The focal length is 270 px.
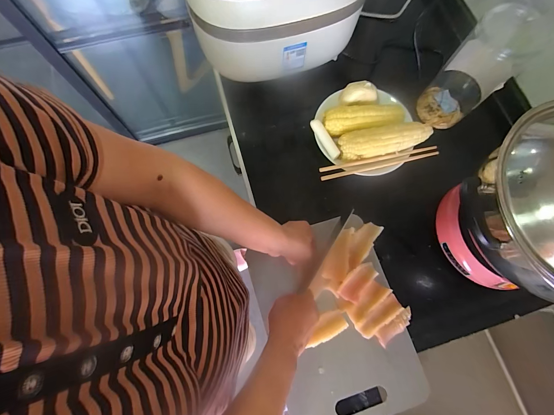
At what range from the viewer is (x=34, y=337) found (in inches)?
5.50

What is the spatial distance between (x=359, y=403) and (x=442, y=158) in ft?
2.40

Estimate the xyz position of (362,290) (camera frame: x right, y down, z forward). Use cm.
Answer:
(14.9, 14.6, 47.1)

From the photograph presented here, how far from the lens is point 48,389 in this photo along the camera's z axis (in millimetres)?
144

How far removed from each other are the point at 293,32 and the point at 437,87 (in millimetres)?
336

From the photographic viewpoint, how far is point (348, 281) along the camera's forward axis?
0.47m

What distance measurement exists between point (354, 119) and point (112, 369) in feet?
1.65

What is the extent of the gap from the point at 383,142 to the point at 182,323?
0.43m

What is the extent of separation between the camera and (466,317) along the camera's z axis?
474 millimetres

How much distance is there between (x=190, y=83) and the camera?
4.515ft

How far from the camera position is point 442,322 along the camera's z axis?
0.48 metres

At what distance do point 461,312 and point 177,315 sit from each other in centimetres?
48.9

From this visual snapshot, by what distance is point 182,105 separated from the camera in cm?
136.0

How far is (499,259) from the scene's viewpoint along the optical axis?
1.280 ft

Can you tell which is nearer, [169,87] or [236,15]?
[236,15]

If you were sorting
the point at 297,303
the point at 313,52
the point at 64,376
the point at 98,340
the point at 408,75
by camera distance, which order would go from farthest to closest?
the point at 408,75 > the point at 313,52 > the point at 297,303 > the point at 98,340 > the point at 64,376

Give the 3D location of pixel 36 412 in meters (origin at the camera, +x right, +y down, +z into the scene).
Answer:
(-0.122, 0.104, 0.137)

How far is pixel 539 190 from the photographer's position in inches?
14.23

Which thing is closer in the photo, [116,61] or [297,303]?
[297,303]

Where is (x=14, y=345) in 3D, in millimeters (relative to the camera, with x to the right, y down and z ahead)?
(-127, 67, 130)

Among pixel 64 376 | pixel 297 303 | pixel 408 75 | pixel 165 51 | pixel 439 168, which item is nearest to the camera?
pixel 64 376

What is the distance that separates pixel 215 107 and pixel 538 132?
1.22m

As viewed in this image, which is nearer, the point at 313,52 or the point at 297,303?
the point at 297,303
